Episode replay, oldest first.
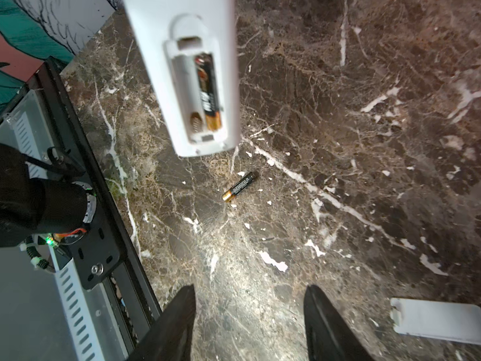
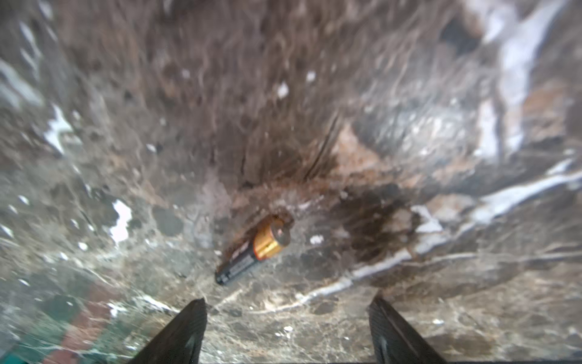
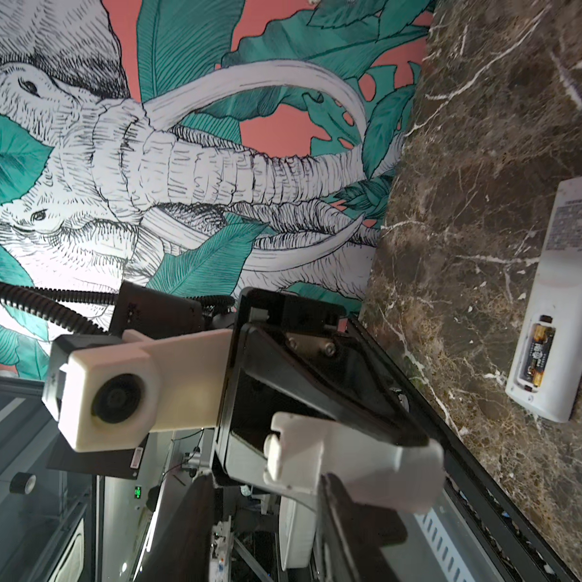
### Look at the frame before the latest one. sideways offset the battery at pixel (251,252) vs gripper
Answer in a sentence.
The sideways correction needed to align the end effector with the battery at pixel (251,252) is 1.3 centimetres left.

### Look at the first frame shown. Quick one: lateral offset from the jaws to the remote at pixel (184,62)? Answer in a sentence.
For the fingers to line up with the remote at pixel (184,62), the hand should shift 3.1 centimetres left.

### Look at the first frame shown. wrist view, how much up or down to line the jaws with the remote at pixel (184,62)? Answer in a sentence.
To bring the jaws onto the remote at pixel (184,62) vertically in the wrist view, the gripper should travel 8.3 centimetres up.

